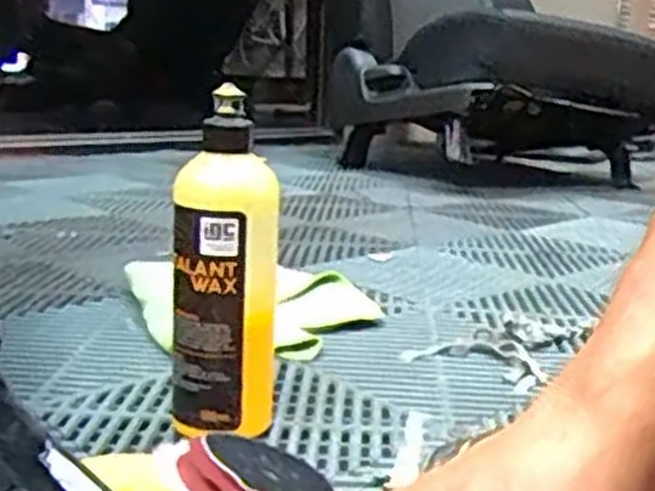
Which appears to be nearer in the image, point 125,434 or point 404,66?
point 125,434

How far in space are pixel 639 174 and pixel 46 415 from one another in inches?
54.76

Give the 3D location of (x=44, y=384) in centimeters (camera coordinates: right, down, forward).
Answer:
(-19.7, 9.7, 65.6)

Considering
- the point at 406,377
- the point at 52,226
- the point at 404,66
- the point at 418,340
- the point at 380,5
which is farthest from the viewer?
the point at 380,5

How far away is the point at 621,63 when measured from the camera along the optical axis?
1.698m

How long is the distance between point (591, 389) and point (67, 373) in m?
0.499

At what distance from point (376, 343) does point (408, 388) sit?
0.319 feet

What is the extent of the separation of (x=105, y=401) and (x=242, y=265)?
159 mm

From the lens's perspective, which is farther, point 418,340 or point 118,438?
point 418,340

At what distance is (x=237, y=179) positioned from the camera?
55.5 centimetres

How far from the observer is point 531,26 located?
162.3 cm

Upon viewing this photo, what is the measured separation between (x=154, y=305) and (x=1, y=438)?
28.6 centimetres

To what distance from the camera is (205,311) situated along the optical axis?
557 mm

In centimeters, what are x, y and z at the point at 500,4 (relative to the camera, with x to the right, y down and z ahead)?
(36.5, -51.1, 195.1)

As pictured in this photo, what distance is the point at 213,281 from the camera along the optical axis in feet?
1.810

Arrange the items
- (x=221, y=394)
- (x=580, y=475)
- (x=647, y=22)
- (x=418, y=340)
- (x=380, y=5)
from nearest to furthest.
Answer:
(x=580, y=475) < (x=221, y=394) < (x=418, y=340) < (x=380, y=5) < (x=647, y=22)

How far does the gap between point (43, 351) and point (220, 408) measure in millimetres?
211

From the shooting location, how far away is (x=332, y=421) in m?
0.626

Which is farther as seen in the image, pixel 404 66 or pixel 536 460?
pixel 404 66

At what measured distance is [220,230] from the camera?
545mm

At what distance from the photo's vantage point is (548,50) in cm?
165.0

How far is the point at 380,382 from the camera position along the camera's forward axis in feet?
2.262

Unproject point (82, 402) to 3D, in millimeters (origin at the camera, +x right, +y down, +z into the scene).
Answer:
(-164, 105, 628)
